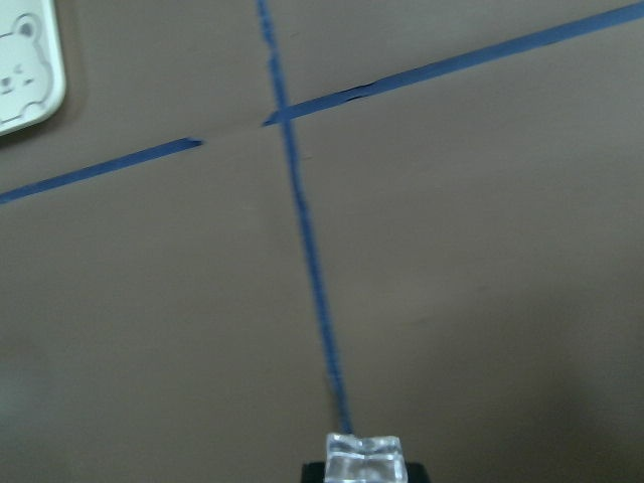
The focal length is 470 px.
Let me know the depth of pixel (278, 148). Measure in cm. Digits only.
35.8
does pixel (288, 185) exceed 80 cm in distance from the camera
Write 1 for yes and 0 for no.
0
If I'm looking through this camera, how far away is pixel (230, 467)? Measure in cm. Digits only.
37.1
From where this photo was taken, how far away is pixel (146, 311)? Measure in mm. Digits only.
397
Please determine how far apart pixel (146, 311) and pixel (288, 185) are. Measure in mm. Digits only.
167
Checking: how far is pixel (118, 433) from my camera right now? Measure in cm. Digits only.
40.8
